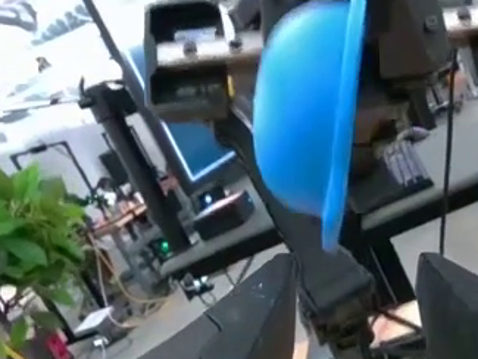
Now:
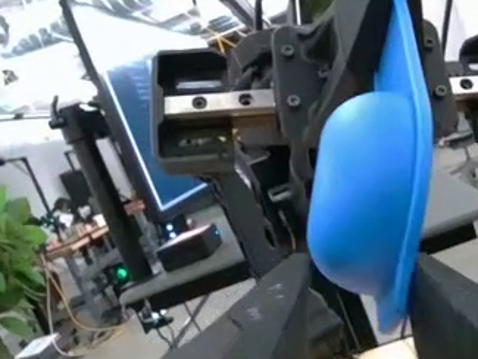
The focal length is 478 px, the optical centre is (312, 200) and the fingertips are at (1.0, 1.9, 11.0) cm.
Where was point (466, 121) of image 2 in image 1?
[469, 58]
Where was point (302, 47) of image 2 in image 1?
out of view
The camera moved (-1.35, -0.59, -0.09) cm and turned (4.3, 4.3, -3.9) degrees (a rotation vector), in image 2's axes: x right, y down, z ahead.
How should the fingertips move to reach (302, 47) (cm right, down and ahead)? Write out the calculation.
Match in image 1: out of view, so can't triangulate
Depth by eye ≈ 19.3 cm
Right of the camera = (x - centre x) · depth / focal length = (302 - 312) · 19.3 / 478 = -0.4 cm
Down from the camera = (y - centre y) · depth / focal length = (47 - 200) · 19.3 / 478 = -6.2 cm
Offset = (right, down, depth) - fingertips = (-0.4, -6.2, 19.3) - (1.0, 1.9, 11.0) = (-1.4, -8.1, 8.3) cm
Is that point where the fingertips would close? no
